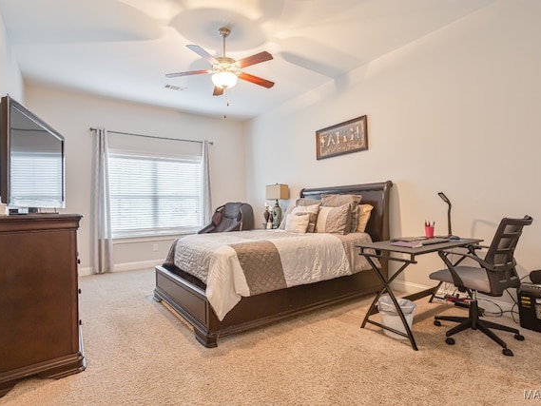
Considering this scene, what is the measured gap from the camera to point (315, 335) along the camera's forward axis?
7.88 feet

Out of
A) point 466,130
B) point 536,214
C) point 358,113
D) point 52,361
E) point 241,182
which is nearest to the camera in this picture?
point 52,361

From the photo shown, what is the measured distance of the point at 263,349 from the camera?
2.19 metres

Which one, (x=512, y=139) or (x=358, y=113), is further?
(x=358, y=113)

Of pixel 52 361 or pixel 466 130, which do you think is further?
pixel 466 130

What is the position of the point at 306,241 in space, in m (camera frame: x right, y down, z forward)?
(0.35, 0.38, 2.86)

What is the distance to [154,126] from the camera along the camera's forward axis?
559cm

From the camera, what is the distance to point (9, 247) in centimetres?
177

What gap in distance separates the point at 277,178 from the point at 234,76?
8.98 ft

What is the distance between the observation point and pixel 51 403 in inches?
65.3

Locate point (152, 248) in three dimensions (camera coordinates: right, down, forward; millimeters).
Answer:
(-2156, 838, 5512)

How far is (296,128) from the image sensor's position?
510cm

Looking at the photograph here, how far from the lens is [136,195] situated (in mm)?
5440

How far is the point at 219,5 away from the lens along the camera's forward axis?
2672 millimetres

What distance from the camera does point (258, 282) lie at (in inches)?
97.8

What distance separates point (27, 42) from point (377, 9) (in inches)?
148

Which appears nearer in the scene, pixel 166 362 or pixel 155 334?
pixel 166 362

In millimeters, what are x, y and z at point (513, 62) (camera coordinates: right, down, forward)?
(2212, -1278, 2612)

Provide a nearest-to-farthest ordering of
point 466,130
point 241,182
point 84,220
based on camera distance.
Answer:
point 466,130 < point 84,220 < point 241,182

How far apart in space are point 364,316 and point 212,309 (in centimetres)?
145

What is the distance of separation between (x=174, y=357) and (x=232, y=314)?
50 cm

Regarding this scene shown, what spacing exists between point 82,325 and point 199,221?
11.1 feet

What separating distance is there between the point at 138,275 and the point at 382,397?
4.19 metres
